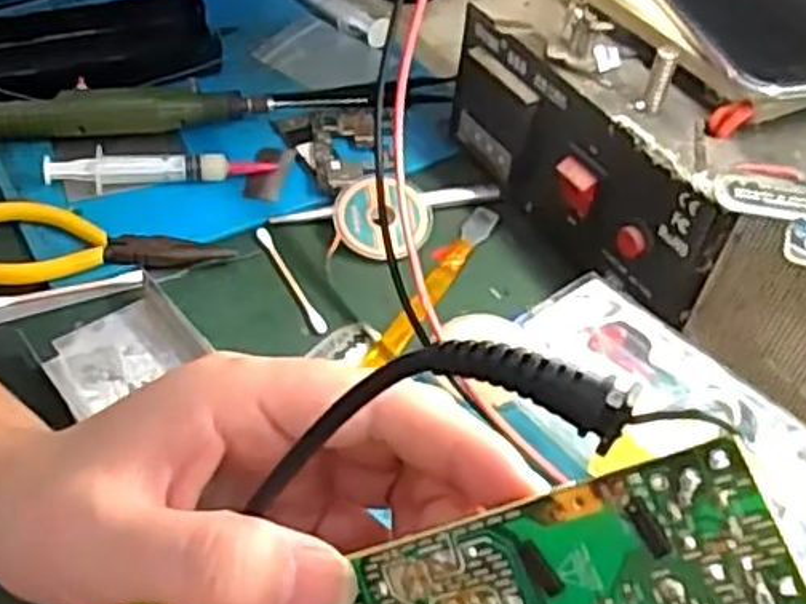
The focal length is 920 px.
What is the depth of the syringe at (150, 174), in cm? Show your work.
Edge pixels: (43, 175), (286, 171)
Real span ~ 12.4 cm
Span in pixels = sqrt((286 - 43)**2 + (175 - 171)**2) = 243 px
Distance from the camera = focal length * real span / span in pixels = 920 * 12.4 / 243 = 46.9 cm
